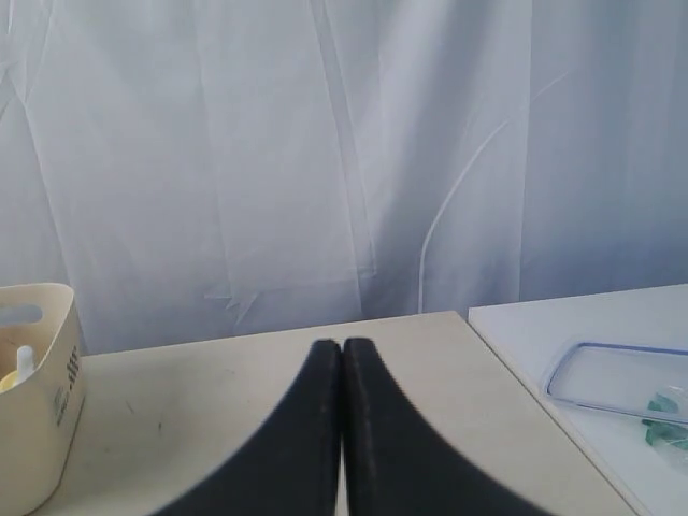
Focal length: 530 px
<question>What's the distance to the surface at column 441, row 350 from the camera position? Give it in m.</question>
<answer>0.761</answer>
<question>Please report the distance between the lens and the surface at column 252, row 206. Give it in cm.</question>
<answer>86.0</answer>
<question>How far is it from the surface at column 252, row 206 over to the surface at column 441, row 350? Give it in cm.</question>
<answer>37.2</answer>
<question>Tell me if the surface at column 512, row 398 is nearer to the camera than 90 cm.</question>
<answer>yes</answer>
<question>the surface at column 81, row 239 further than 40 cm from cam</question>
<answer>yes</answer>
